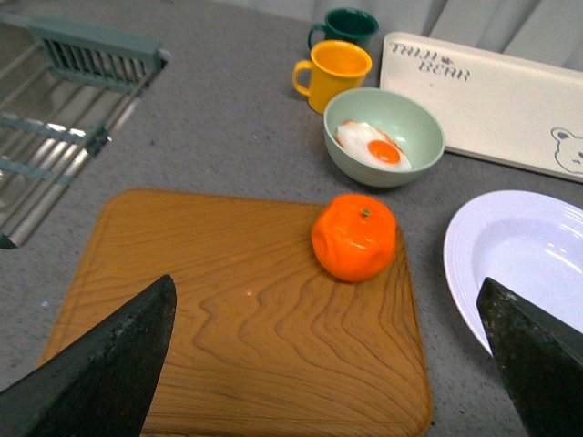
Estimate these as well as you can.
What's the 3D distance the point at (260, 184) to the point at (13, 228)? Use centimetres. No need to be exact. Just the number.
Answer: 24
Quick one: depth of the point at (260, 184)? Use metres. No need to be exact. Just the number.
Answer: 0.40
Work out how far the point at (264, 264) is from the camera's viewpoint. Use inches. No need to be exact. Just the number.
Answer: 13
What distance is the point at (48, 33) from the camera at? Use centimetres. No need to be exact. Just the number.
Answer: 54
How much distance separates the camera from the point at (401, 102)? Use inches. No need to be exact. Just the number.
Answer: 17
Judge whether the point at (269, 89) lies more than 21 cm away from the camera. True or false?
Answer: true
